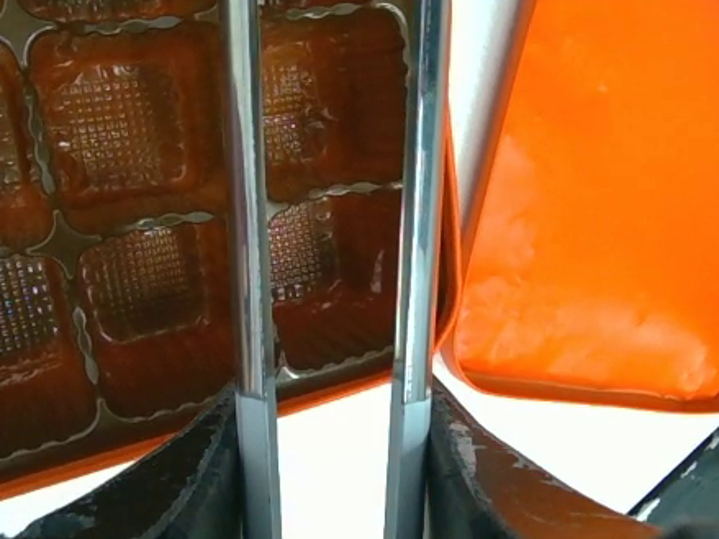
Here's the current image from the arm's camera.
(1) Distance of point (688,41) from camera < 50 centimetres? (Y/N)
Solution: Y
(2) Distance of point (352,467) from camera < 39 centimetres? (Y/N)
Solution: Y
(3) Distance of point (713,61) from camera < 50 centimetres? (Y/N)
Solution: Y
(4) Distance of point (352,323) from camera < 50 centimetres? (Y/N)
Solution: Y
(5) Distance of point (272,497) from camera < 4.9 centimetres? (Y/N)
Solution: N
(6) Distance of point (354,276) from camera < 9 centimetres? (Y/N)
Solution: N
